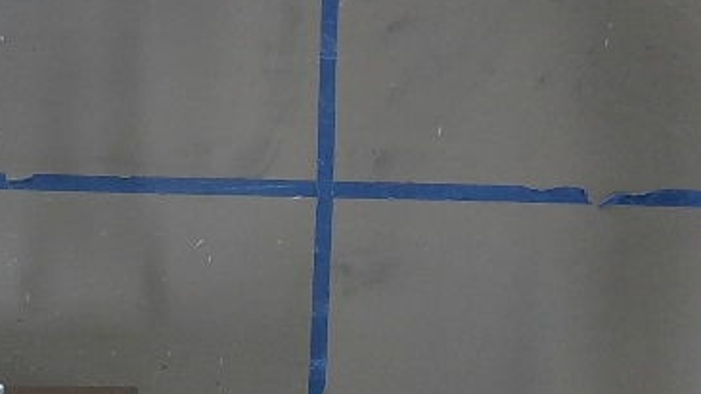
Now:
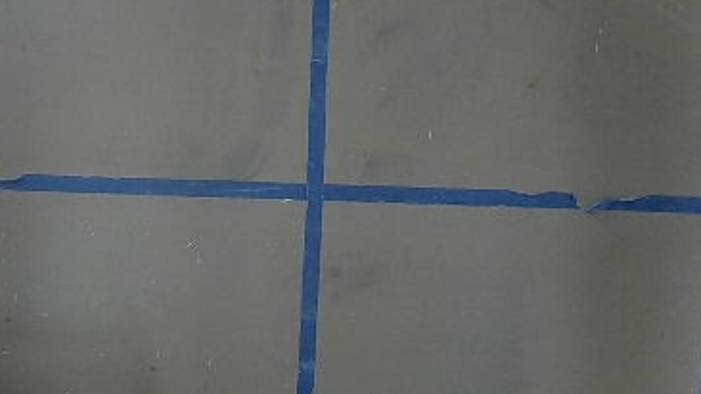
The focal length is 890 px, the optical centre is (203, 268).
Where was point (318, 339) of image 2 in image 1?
[330, 336]
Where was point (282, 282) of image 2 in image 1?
[293, 279]
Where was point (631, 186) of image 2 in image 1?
[642, 180]
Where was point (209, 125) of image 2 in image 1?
[219, 123]
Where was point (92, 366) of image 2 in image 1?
[104, 365]
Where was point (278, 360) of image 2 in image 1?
[290, 358]
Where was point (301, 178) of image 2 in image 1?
[311, 175]
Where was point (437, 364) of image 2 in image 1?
[449, 360]
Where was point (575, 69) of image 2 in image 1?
[585, 64]
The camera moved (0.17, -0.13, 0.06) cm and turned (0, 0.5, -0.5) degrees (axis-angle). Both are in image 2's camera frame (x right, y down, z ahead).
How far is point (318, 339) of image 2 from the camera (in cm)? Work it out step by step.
In image 1: (330, 336)
Lens distortion: small
Corrected for the turn = (330, 336) rotated by (0, -0.5, 0.5) degrees = (321, 337)
Disparity in x = 321 - 318 = 3 px, too small to triangulate
Estimated depth ≈ 53.1 cm
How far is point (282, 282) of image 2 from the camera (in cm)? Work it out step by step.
In image 1: (293, 279)
Lens distortion: small
Corrected for the turn = (293, 279) rotated by (0, -0.5, 0.5) degrees = (285, 280)
Disparity in x = 285 - 282 = 3 px, too small to triangulate
Estimated depth ≈ 52.9 cm
